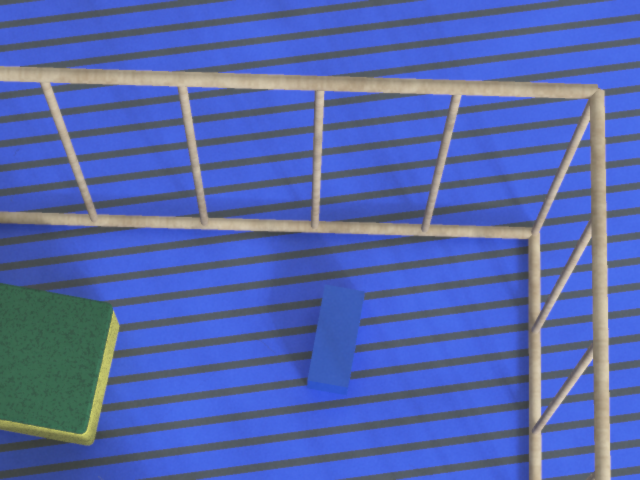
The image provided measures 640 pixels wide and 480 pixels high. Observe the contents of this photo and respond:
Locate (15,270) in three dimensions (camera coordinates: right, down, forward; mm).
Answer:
(-138, 14, 839)

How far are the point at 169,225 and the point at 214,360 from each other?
0.213 ft

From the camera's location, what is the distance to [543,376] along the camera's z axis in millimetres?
829

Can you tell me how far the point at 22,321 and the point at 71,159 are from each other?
8.4 cm

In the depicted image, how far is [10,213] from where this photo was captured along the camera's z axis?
0.840 m

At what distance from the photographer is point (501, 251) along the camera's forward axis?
0.844m

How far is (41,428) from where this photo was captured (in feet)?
2.598

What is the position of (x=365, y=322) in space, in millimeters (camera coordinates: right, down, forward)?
(20, 37, 834)

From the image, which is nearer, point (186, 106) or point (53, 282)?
point (186, 106)

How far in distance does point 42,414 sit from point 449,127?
0.219 meters

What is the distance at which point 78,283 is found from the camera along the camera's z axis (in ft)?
2.749

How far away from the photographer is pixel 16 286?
80.1cm

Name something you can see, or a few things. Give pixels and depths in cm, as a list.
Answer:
- block (335, 339): 81.4 cm

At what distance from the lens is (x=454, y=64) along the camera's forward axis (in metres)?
0.869

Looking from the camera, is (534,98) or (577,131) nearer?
(577,131)

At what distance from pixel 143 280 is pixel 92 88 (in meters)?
0.096

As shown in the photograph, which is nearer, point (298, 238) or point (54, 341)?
point (54, 341)

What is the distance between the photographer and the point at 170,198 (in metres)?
0.849
